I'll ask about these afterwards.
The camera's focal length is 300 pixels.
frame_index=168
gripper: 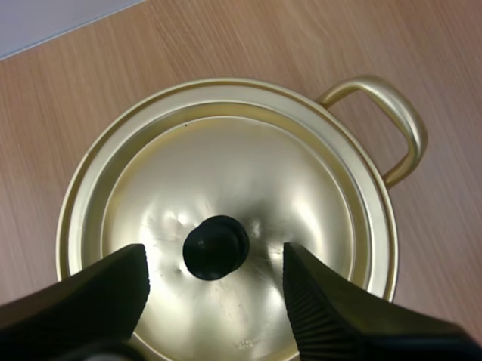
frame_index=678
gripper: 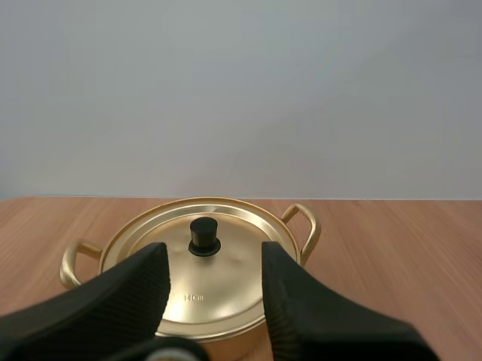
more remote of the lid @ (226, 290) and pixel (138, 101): Pixel (138, 101)
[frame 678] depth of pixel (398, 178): 452 millimetres
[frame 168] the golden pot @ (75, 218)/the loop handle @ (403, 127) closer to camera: The loop handle
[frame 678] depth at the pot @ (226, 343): 196 millimetres
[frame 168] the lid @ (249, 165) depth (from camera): 152 millimetres
